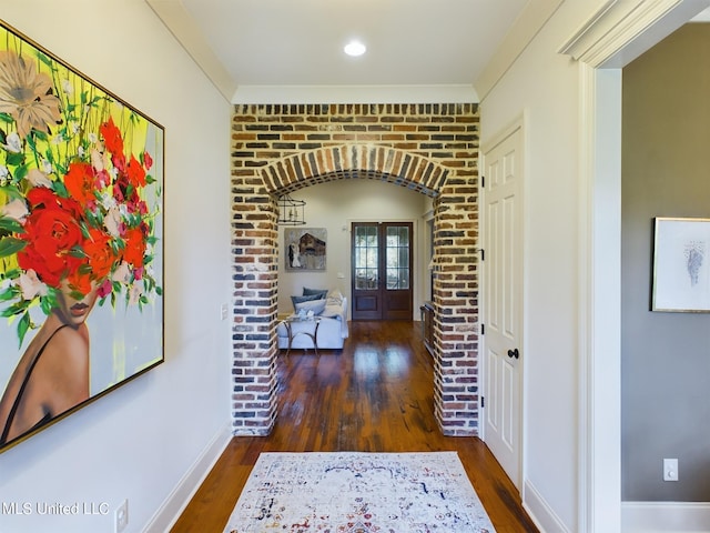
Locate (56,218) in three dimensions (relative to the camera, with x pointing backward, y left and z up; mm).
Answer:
(-1038, 929, 150)

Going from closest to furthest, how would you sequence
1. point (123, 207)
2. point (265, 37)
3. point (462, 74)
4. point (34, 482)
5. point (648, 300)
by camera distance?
point (34, 482), point (123, 207), point (648, 300), point (265, 37), point (462, 74)

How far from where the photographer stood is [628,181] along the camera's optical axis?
5.74ft

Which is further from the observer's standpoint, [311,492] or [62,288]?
[311,492]

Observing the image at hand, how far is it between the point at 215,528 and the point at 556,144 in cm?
273

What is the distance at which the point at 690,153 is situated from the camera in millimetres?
1739

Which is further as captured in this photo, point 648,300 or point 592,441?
point 648,300

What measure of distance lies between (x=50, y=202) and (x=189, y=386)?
1394 mm

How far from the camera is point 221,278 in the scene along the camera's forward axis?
2.57m

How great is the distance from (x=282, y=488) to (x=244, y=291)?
1.44m

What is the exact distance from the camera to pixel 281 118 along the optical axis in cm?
275

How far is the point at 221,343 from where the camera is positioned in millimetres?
2568

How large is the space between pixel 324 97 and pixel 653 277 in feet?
8.15

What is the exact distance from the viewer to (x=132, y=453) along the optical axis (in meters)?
1.51

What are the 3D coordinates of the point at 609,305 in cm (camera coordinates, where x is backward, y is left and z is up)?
(-142, -108, -17)

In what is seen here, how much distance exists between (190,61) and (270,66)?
564 mm

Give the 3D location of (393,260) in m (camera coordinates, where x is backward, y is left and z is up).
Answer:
(-7.94, -0.91, 0.14)

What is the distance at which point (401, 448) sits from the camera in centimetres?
260

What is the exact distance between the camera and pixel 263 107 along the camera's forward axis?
2.74 metres

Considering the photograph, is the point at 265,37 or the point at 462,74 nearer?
the point at 265,37

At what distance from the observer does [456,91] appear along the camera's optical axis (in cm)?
270

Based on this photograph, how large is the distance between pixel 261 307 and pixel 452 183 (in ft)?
6.20

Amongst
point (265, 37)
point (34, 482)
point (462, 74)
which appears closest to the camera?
point (34, 482)
